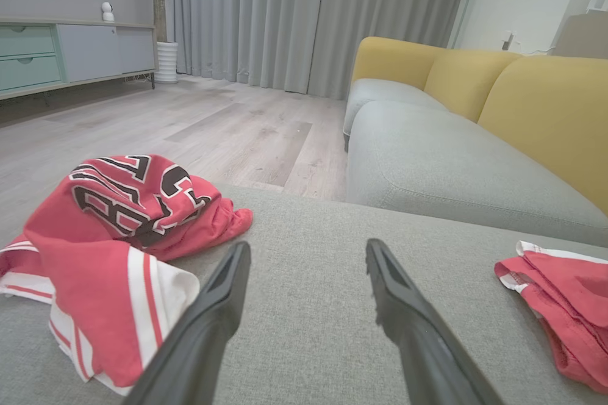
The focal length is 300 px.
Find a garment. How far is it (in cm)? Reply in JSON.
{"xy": [131, 214], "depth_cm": 22.6}
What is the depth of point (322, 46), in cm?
330.1
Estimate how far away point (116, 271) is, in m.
0.17
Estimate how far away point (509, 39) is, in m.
1.90
